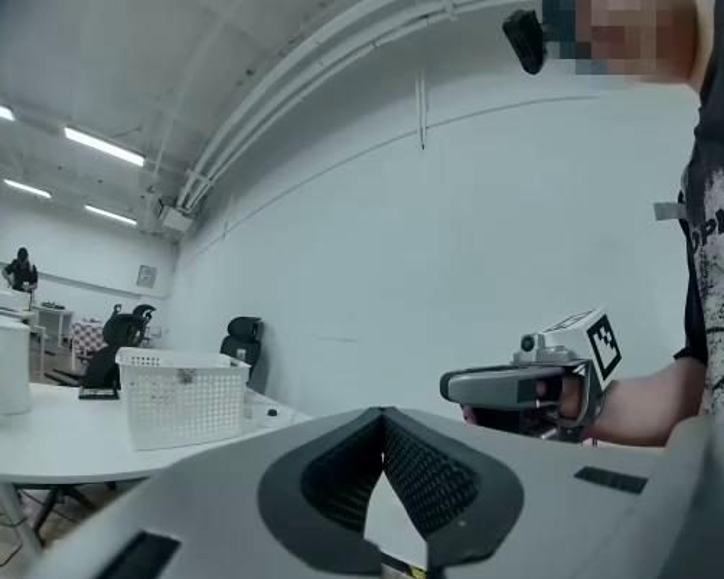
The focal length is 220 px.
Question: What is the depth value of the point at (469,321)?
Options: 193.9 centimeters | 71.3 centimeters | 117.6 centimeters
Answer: 71.3 centimeters

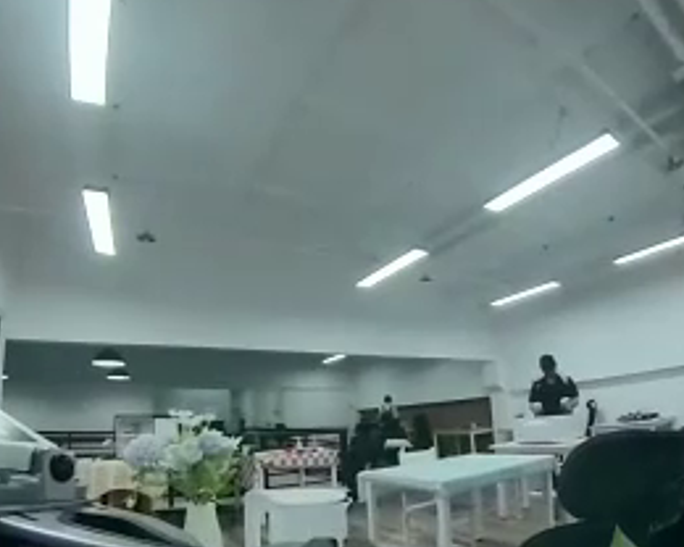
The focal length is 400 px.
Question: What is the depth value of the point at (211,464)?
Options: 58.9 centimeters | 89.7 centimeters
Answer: 58.9 centimeters

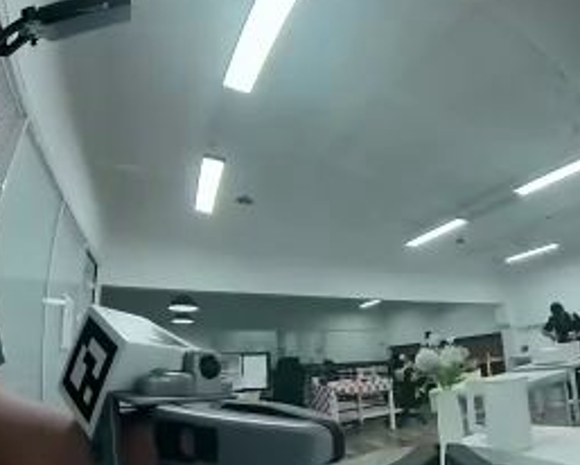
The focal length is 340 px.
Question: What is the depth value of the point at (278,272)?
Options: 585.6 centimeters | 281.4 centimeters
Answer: 585.6 centimeters

